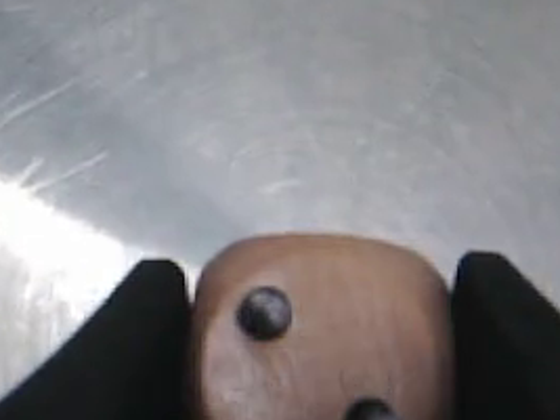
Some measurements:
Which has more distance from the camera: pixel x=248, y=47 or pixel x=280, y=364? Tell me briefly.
For pixel x=280, y=364 versus pixel x=248, y=47, the deeper object is pixel x=248, y=47.
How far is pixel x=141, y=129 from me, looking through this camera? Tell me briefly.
The depth at pixel x=141, y=129 is 14.8 cm.
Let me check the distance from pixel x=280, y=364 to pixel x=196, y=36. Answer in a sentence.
The vector from pixel x=280, y=364 to pixel x=196, y=36 has a length of 6.1 cm.
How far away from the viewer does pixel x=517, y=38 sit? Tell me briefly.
From the lens, pixel x=517, y=38 is about 15.0 cm away.
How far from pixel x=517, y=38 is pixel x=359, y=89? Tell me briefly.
As the crow flies, pixel x=359, y=89 to pixel x=517, y=38 is 2.5 cm.
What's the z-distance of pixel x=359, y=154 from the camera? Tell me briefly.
Measured from the camera, pixel x=359, y=154 is 14.6 cm away.
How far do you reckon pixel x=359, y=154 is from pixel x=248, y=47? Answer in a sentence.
The segment joining pixel x=359, y=154 and pixel x=248, y=47 has a length of 2.3 cm.
